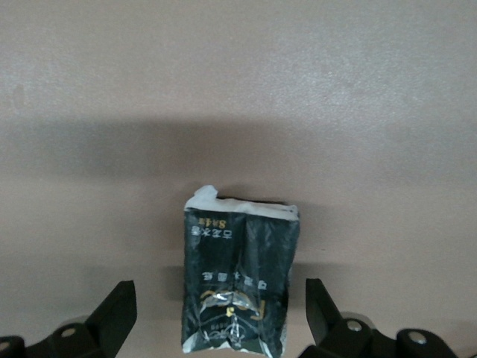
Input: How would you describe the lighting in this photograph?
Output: The lighting is rather dim and uneven, with soft shadows falling across the pale surface.
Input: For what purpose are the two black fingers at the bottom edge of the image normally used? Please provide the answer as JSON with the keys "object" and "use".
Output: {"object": "black gripper fingers", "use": "grasping and holding objects"}
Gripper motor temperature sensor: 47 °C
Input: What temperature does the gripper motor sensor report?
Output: The gripper motor sensor reports a temperature of 47 °C.
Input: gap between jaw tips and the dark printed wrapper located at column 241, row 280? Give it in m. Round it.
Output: The gap between the jaw tips and the dark printed wrapper located at column 241, row 280 is about 0.04m.
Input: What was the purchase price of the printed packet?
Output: The photograph cannot show that.
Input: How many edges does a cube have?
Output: A cube has twelve edges.
